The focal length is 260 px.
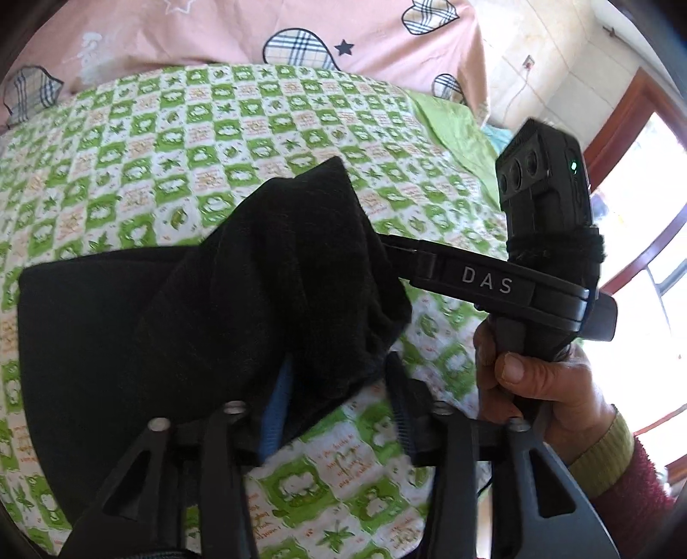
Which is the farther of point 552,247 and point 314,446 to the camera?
point 314,446

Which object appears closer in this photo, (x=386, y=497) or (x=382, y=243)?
(x=382, y=243)

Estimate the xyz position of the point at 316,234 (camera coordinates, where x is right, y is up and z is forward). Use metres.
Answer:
(-0.009, 0.023, 0.111)

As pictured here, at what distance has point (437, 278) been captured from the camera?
0.107 m

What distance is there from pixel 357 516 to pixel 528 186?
23.8 cm

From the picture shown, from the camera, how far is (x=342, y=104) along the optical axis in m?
0.390

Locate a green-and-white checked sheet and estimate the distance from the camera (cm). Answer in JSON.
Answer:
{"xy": [206, 142], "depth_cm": 26.6}

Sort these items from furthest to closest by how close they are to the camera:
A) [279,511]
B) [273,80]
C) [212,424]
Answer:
[273,80] > [279,511] > [212,424]

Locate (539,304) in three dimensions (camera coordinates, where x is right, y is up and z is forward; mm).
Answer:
(84, -7, 87)

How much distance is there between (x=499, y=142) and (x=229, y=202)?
4.542ft

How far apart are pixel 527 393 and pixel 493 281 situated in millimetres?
73

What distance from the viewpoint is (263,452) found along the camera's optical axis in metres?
0.067

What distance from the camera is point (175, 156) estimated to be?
0.787 feet

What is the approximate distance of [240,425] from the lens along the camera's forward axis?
0.072 m

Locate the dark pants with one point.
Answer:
[129,327]

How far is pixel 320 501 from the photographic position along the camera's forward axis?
13.5 centimetres

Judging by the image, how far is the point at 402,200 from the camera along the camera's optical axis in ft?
1.010

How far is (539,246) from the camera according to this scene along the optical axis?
105 millimetres

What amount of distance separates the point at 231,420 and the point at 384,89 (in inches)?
24.63
